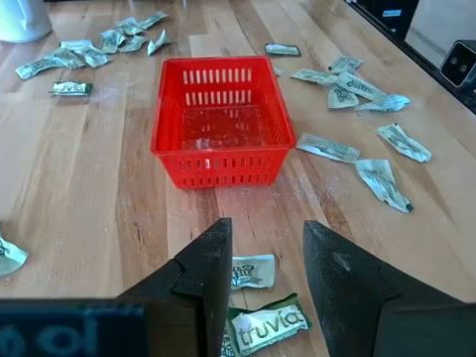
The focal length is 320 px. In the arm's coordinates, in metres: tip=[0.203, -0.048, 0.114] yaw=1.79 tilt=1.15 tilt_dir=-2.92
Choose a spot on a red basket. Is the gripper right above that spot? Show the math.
Red basket: pixel (222, 107)
Spot straight below the gripper: below the picture
Error right in the picture ≈ -0.035 m
Error up in the picture ≈ 0.265 m
Picture right, in the arm's axes = (cos(yaw), sin(yaw)) = (cos(1.79), sin(1.79)) = (-0.217, 0.976)
Picture up, in the arm's axes = (-sin(yaw), cos(yaw)) = (-0.976, -0.217)
Move = error right × picture right + error up × picture up = -0.035 × (-0.217, 0.976) + 0.265 × (-0.976, -0.217) = (-0.251, -0.092) m
Target = tip + move = (0.203, -0.048) + (-0.251, -0.092) = (-0.048, -0.140) m
Length of the move = √((-0.251)² + (-0.092)²) = 0.267 m
Lined up (within 0.02 m)? 0.267 ≥ 0.02, so no
